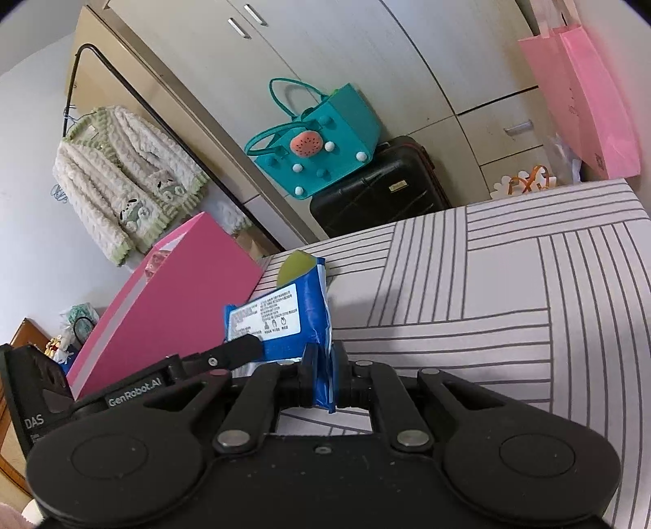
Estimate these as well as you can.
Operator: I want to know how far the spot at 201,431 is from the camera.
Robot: I'd estimate 6.3 centimeters.
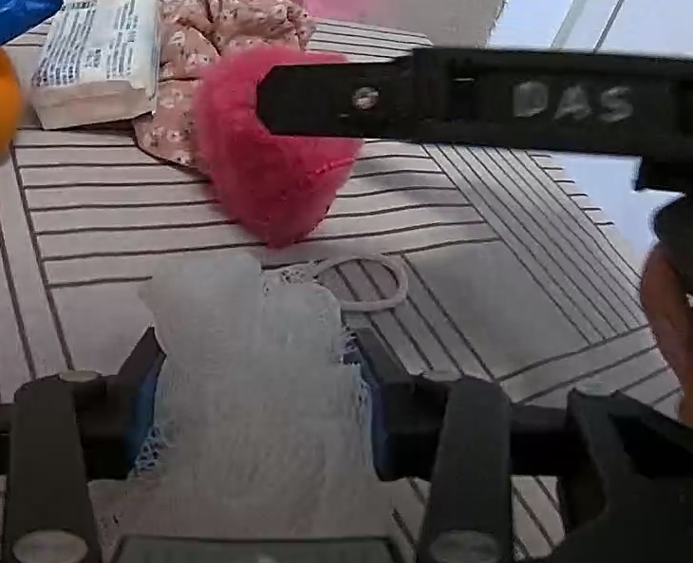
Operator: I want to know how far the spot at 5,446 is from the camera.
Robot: I'd estimate 8.9 centimeters.
